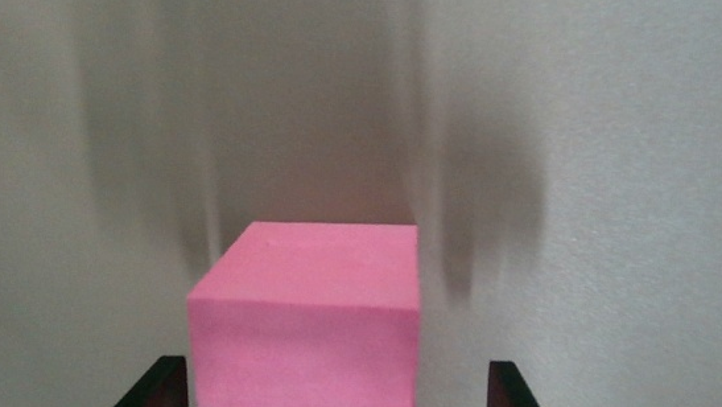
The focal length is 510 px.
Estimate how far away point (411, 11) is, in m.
0.159
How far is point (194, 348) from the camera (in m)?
0.130
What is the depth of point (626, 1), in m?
0.147
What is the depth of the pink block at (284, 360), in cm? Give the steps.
Real span ≈ 5.7 cm
Endpoints: (193, 359), (416, 363)
Apparent span = √((416 - 193)² + (363 - 359)²) = 223 px
Distance = focal length × real span / apparent span = 510 × 5.7 / 223 = 13.0 cm
